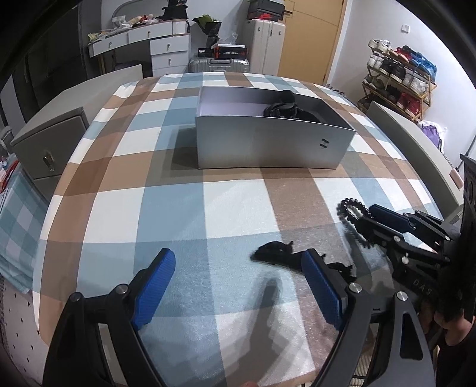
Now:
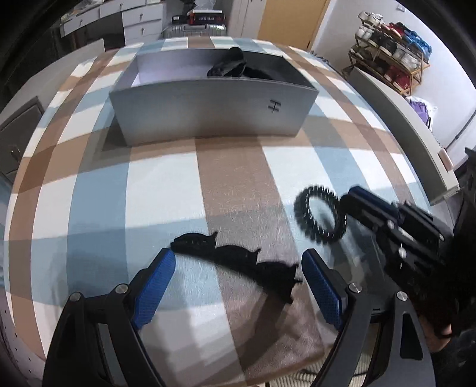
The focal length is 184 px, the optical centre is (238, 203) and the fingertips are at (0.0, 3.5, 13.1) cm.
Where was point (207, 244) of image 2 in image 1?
[285, 252]
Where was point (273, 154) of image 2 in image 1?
[322, 183]
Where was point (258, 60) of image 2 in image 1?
[303, 102]
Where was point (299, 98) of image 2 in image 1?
[342, 138]
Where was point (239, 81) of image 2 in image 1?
[300, 122]
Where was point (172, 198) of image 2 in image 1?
[249, 215]
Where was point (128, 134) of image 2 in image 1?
[204, 157]
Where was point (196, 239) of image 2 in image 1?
[277, 247]
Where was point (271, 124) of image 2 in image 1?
[319, 159]
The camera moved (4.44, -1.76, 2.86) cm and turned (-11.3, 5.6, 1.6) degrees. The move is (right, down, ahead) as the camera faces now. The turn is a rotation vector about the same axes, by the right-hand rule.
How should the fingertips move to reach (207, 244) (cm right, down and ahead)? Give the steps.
In image 1: (285, 252)
Lens distortion: small
Without the rotation = (285, 252) rotated by (11.3, -5.6, -1.6) degrees = (266, 213)
Parallax in x = 266 - 207 = 59 px
Pixels from centre = 266 - 238 = 28 px
Depth = (focal length · move right - pixels from centre · move ahead) / parallax = (184 · 4.44 - 28 · 2.86) / 59 = (816.96 - 80.08) / 59 = 736.88 / 59 = 12.5 cm
Right of the camera = (x - centre x) · depth / focal length = (207 - 238) · 12.5 / 184 = -2.1 cm
Down from the camera = (y - centre y) · depth / focal length = (244 - 203) · 12.5 / 184 = 2.8 cm
From the fingertips = (right, down, depth) - fingertips = (-2.1, 2.8, 12.5) - (0.0, 3.5, 13.1) = (-2.1, -0.7, -0.6) cm
Would the fingertips close on that exact spot? maybe
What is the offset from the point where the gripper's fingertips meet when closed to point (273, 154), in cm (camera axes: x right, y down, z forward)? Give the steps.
In image 1: (322, 183)
Lens distortion: too large to triangulate
Depth ≈ 17.1 cm
Right of the camera ≈ 3.4 cm
Down from the camera ≈ -4.8 cm
From the fingertips = (right, down, depth) - fingertips = (3.4, -4.8, 17.1) - (0.0, 3.5, 13.1) = (3.4, -8.3, 4.0) cm
Would the fingertips close on that exact spot? no
